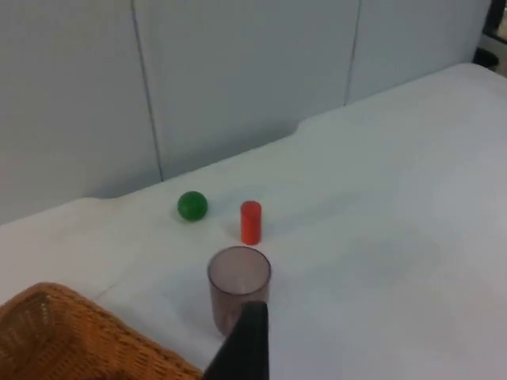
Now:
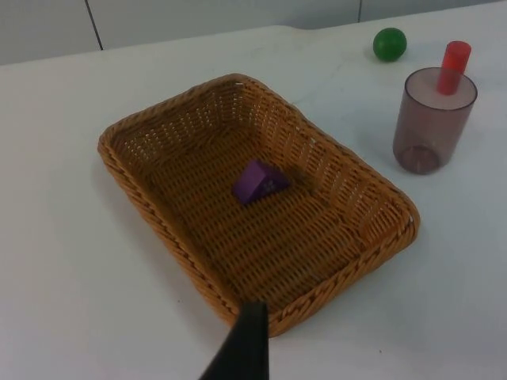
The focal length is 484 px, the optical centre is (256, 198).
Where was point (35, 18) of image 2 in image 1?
out of view
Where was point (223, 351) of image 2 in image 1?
on the gripper
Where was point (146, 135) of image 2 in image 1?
out of view
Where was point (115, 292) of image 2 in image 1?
out of view
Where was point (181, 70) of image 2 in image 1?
out of view
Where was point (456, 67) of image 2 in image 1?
[253, 225]
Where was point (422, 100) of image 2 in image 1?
[226, 285]
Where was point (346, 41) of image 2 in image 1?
[153, 205]
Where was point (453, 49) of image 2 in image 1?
[246, 210]
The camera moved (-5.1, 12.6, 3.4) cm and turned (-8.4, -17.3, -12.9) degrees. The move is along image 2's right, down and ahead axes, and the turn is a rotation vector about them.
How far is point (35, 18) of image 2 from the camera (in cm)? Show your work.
Same point in image 1: out of view, so can't triangulate
Depth by eye ≈ 71.2 cm
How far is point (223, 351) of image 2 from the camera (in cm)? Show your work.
Same point in image 1: it moves with the camera, so can't triangulate
Depth by eye ≈ 11.9 cm
